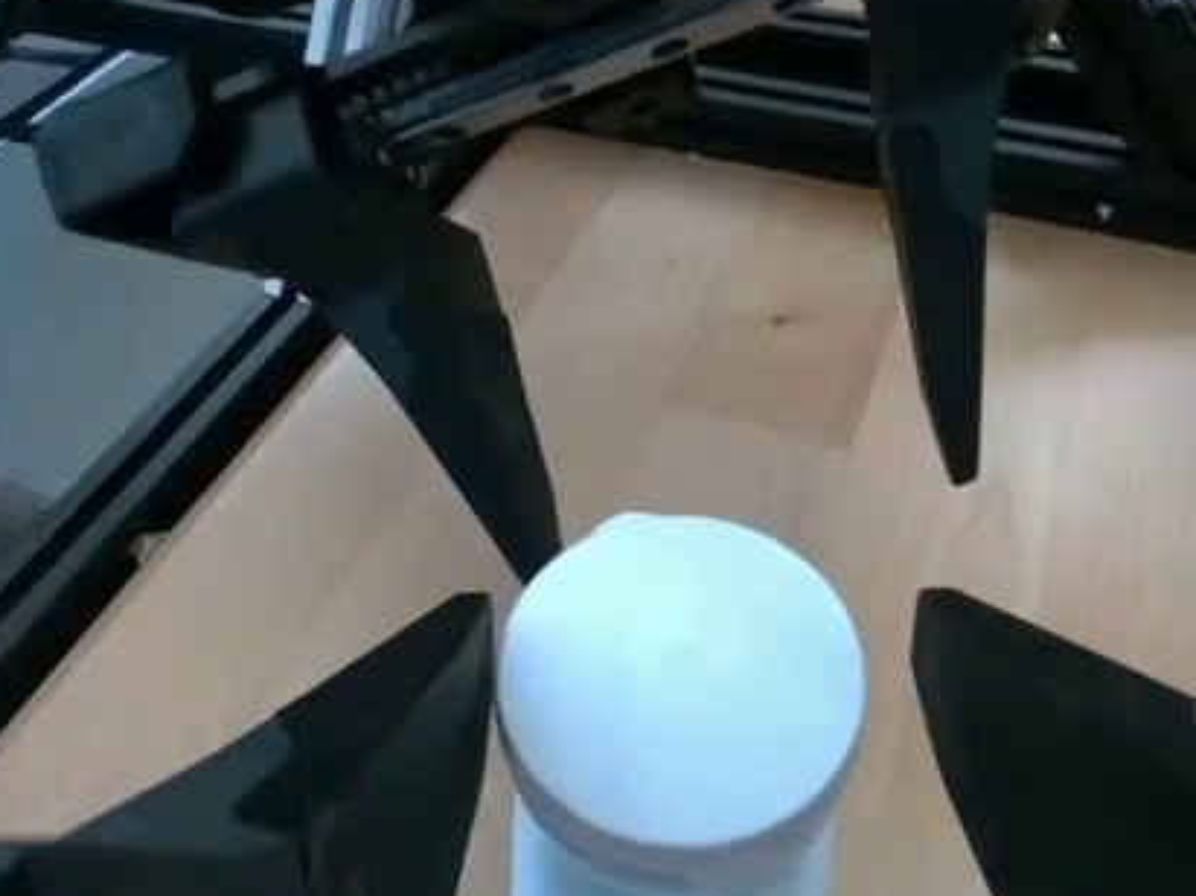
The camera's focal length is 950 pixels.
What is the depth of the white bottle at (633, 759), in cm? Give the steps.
Real size ≈ 3.4 cm
Edge pixels: (510, 759), (851, 759)
Size in the image = 851 − 510 = 341 px
Depth = focal length × real size ÷ size in the image = 950 × 3.4 ÷ 341 = 9.5 cm
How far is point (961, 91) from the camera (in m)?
0.133
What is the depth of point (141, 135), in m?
0.148
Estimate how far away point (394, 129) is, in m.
0.164
